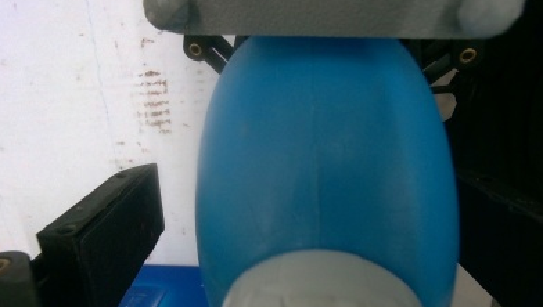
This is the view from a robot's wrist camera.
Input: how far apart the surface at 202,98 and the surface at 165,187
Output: 124 mm.
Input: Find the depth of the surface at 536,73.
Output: 395 mm.
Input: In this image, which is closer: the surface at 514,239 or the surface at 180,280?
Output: The surface at 514,239.
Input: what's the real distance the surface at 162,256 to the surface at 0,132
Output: 254 mm.
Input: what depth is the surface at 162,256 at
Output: 409 mm.
